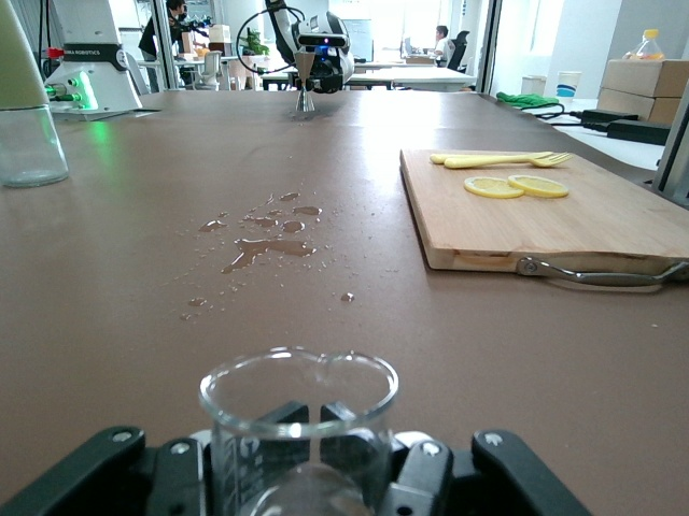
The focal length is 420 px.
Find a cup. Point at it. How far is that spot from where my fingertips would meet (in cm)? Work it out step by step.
Where the fingertips would meet: at (319, 411), depth ≈ 16.4 cm
Cup: at (303, 435), depth ≈ 9.3 cm
Forward = object depth - fingertip depth = 9.3 - 16.4 = -7.1 cm
Right of the fingertips ≈ 0.1 cm
Down from the fingertips ≈ -2.0 cm
Distance = √(forward² + right² + down²) = √((-7.1)² + 0.1² + (-2.0)²) = 7.4 cm
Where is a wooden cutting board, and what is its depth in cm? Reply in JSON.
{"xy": [610, 226], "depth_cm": 32.9}
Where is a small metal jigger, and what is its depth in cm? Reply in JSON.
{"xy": [305, 58], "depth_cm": 84.7}
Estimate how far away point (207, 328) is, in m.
0.23
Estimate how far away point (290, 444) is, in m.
0.10
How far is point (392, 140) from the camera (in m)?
0.72
